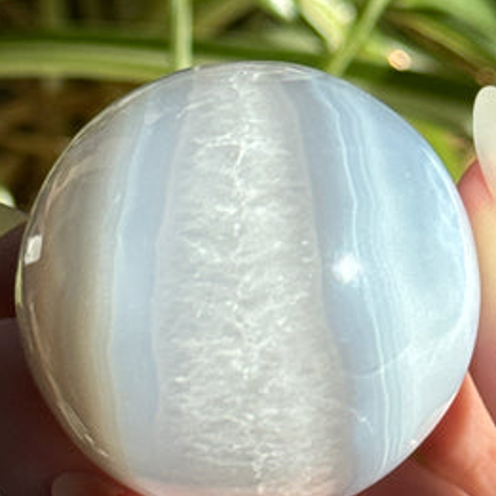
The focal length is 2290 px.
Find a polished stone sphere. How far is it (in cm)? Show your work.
Position in the image: (249, 289)
Edge pixels: (21, 308), (477, 274)
Size in the image = √((477 - 21)² + (308 - 274)²) = 457 px
Real size ≈ 4.5 cm
Depth = focal length · real size / size in the image = 2290 · 4.5 / 457 = 22.5 cm
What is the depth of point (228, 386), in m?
0.224
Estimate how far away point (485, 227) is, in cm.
24.2
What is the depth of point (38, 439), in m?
0.256
